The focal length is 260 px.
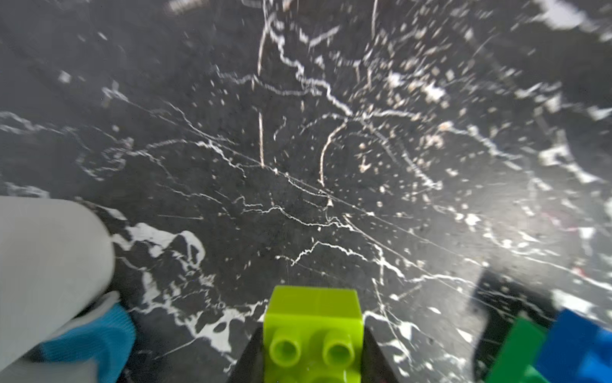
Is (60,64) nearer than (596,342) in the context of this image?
No

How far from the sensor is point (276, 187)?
149 mm

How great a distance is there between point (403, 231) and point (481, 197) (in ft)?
0.14

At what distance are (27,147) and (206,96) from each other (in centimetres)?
12.1

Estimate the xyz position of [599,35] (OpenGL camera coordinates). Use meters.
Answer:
(0.147, 0.073, -0.125)

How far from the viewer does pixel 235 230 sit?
0.503 feet

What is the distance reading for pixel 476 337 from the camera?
0.460ft

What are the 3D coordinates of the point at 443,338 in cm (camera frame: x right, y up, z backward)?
(7.9, -7.9, -14.2)

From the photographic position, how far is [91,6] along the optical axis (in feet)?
0.51

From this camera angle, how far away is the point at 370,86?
0.14 m

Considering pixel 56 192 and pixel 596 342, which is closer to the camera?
pixel 596 342

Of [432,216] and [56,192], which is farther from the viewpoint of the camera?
[56,192]

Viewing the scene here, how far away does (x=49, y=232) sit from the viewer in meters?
0.13

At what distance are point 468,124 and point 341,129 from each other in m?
0.07

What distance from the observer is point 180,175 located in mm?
155

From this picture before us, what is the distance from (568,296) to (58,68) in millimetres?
317

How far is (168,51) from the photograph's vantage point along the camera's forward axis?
0.15 meters

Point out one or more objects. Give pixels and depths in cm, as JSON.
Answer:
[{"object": "lime-green lego brick", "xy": [314, 370], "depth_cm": 7.9}]
